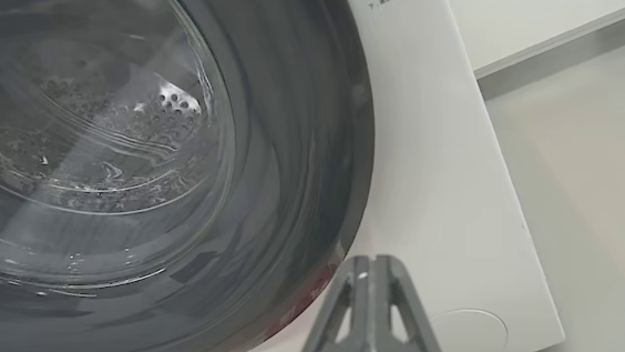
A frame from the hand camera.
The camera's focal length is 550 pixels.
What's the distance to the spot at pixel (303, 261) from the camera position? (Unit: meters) 0.459 meters
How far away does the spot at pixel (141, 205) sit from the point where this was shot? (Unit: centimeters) 50.2 centimeters
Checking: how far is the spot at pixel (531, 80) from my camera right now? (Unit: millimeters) 1107 millimeters
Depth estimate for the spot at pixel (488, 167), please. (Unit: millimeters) 454 millimeters
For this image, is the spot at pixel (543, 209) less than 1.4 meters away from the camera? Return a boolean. True
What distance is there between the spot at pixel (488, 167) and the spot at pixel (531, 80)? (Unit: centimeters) 74.2 centimeters
